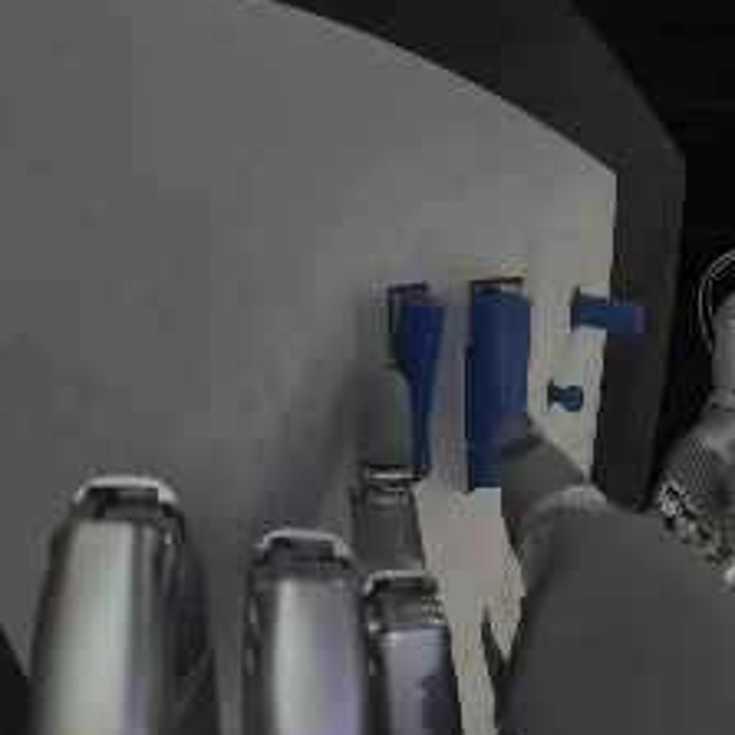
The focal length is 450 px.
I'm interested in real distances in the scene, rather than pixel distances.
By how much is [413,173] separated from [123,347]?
106 mm

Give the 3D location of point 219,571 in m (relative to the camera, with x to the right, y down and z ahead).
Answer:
(-0.042, 0.043, 0.116)

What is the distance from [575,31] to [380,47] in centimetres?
18.9

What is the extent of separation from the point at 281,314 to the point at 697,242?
1.342 m

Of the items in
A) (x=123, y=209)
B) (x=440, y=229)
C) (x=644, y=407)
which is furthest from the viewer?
(x=644, y=407)

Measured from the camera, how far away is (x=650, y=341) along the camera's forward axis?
496 mm

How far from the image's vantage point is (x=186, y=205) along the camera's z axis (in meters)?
0.104

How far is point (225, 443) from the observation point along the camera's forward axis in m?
0.116

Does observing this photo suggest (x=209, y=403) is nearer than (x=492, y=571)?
Yes

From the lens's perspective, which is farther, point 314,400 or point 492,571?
point 492,571

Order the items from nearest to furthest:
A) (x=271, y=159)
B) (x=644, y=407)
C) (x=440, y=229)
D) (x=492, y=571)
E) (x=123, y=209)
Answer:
(x=123, y=209), (x=271, y=159), (x=440, y=229), (x=492, y=571), (x=644, y=407)

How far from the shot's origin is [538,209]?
227 mm

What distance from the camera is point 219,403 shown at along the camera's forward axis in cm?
11.4

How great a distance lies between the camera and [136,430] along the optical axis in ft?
0.322

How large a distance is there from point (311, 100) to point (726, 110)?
4.712 ft

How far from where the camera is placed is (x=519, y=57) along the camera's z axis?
20.5cm

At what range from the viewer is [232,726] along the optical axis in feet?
0.390

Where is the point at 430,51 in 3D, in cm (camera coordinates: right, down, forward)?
(1.9, -9.8, 16.0)

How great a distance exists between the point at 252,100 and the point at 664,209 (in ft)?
1.817

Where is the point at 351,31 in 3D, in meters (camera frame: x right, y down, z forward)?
(-0.009, -0.086, 0.134)

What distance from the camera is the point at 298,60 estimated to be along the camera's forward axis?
0.399ft

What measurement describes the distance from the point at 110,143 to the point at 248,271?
1.69 inches
